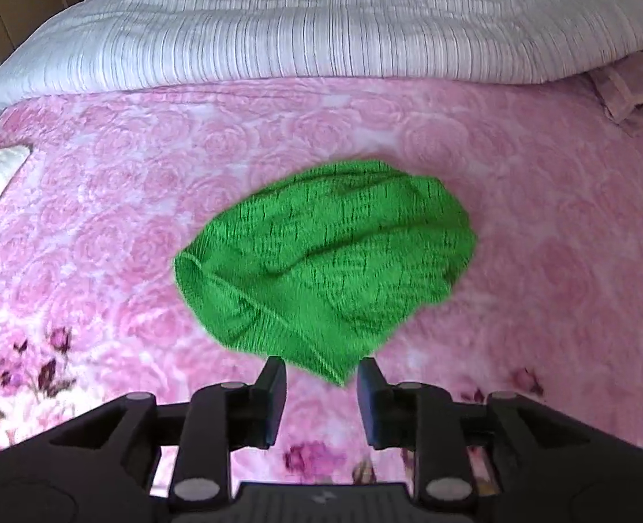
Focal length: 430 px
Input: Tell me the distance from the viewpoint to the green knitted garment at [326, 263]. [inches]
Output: Around 20.5 inches
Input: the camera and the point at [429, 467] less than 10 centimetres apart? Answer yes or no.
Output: Yes
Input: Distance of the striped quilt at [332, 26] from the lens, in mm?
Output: Around 808 millimetres
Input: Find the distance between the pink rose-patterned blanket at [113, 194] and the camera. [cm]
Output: Around 69.9 centimetres
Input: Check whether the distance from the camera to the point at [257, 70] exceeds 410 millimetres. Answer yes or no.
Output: Yes
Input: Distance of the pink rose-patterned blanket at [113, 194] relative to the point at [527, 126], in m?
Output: Around 0.808 metres
